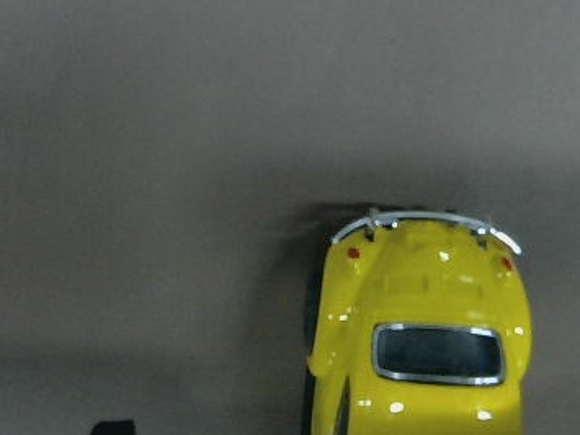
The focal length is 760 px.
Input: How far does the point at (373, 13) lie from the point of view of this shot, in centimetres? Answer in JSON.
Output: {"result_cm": 16.6}
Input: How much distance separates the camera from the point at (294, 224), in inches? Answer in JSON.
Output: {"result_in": 7.0}
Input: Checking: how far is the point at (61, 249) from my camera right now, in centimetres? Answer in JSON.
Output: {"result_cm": 17.7}
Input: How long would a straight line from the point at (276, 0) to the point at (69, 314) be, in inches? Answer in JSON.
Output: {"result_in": 3.4}
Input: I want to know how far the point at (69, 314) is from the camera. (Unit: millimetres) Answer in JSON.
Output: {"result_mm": 181}
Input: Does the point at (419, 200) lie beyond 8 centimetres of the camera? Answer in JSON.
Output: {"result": true}
